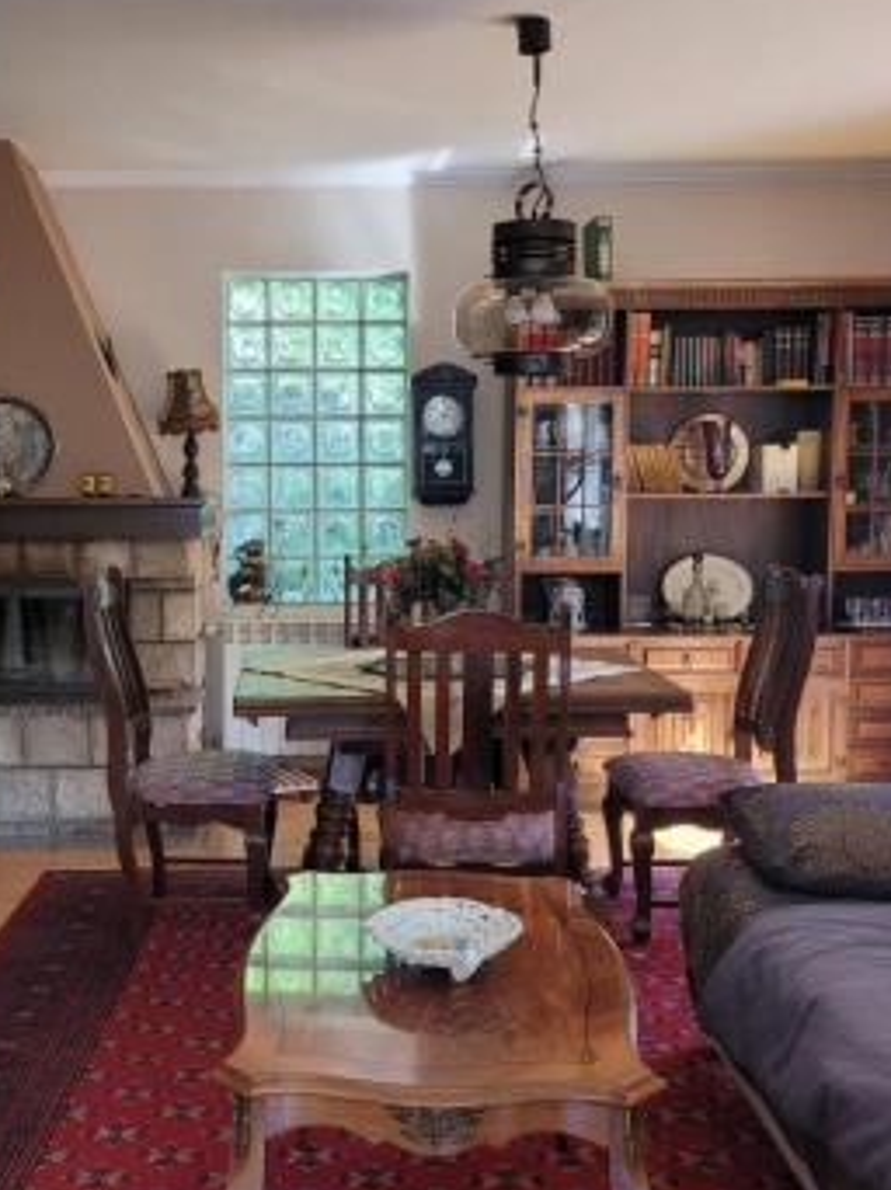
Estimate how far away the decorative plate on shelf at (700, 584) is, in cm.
529.7
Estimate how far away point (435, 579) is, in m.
3.732
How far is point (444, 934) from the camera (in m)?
2.137
